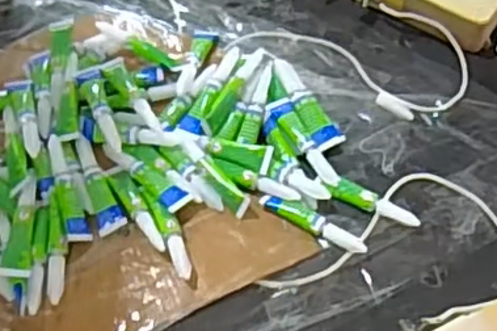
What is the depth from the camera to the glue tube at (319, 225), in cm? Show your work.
Opposite edges: (263, 195), (365, 252)
Physical span across the line of sight ~ 8.2 cm
Span in pixels = sqrt((365 - 263)**2 + (252 - 195)**2) = 117 px
Focal length ~ 760 px
Distance = focal length * physical span / span in pixels = 760 * 8.2 / 117 = 53.3 cm
